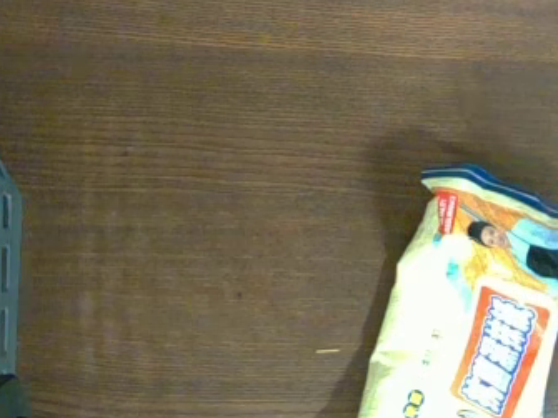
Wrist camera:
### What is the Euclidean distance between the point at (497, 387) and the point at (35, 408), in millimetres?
304mm

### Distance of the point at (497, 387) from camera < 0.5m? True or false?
true

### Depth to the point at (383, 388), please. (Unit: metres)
0.349m

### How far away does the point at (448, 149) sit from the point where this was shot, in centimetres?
38.9cm

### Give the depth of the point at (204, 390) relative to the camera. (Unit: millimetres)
368mm

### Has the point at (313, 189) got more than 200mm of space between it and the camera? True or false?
true

